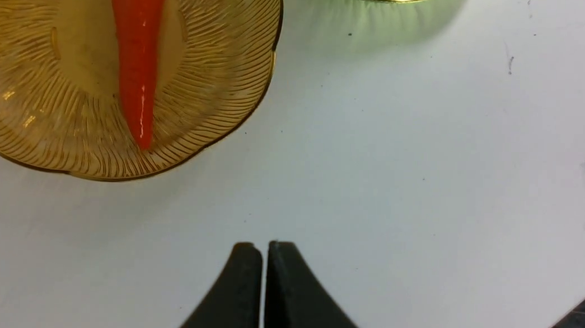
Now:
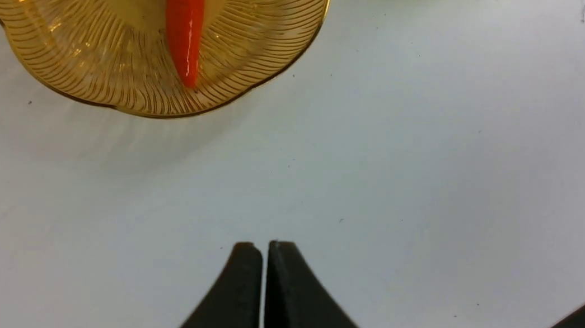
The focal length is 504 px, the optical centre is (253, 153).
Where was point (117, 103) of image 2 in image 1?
[70, 168]
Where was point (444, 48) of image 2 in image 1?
[385, 103]
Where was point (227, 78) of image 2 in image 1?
[181, 138]
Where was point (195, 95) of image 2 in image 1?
[150, 156]
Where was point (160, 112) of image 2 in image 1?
[115, 174]
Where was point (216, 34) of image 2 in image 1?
[170, 97]
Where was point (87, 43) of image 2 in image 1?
[41, 110]
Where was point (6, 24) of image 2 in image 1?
out of view
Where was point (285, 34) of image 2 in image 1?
[235, 95]
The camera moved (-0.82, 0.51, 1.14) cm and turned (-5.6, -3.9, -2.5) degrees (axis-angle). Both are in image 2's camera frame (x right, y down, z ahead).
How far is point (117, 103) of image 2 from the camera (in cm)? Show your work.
In image 1: (70, 168)
Lens distortion: small
Without the rotation = (70, 168) rotated by (5.6, 3.9, 2.5) degrees = (108, 112)
Disparity in x = 108 - 117 = -9 px, too small to triangulate
Depth ≈ 34.1 cm
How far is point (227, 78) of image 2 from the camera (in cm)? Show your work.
In image 1: (181, 138)
Lens distortion: small
Without the rotation = (181, 138) rotated by (5.6, 3.9, 2.5) degrees = (217, 86)
Disparity in x = 217 - 227 = -10 px
Pixels from centre = 217 - 253 = -36 px
Depth = (focal length · move right - pixels from centre · move ahead) / disparity = (504 · (-0.82) - (-36) · 1.14) / (-10) = (-413.28 - (-41.04)) / (-10) = -372.24 / (-10) = 37.2 cm
